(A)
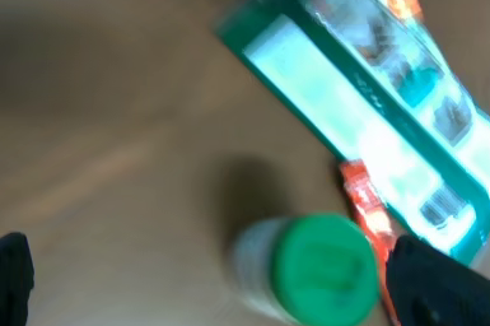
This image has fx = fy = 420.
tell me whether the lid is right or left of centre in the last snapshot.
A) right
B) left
A)

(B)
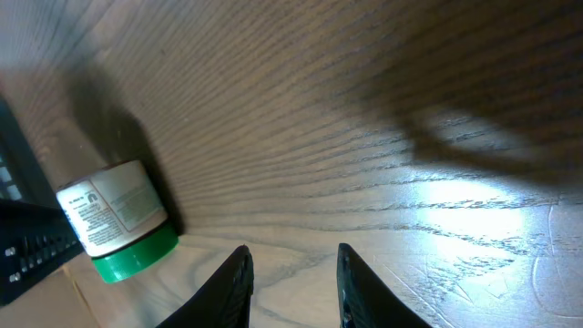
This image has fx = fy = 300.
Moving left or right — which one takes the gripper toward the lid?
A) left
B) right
A)

